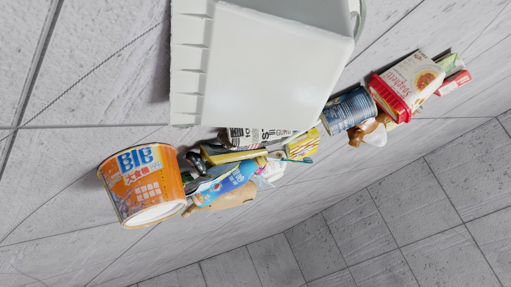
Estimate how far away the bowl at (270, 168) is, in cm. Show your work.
Edge pixels: (284, 151), (265, 179)
Actual size ≈ 9.5 cm
Size in the image = √((284 − 265)² + (179 − 151)²) = 34 px
Focal length ≈ 370 px
Depth = focal length × actual size / size in the image = 370 × 9.5 / 34 = 103.4 cm
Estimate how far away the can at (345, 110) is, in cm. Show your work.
Edge pixels: (322, 122), (372, 99)
Actual size ≈ 12.2 cm
Size in the image = √((372 − 322)² + (122 − 99)²) = 55 px
Depth = focal length × actual size / size in the image = 370 × 12.2 / 55 = 82.1 cm
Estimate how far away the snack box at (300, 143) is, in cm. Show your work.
Edge pixels: (286, 156), (320, 136)
Actual size ≈ 10.8 cm
Size in the image = √((320 − 286)² + (156 − 136)²) = 39 px
Depth = focal length × actual size / size in the image = 370 × 10.8 / 39 = 102.5 cm
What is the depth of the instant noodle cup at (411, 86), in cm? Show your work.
Edge pixels: (380, 108), (430, 58)
Actual size ≈ 15.0 cm
Size in the image = √((430 − 380)² + (108 − 58)²) = 71 px
Depth = focal length × actual size / size in the image = 370 × 15.0 / 71 = 78.2 cm
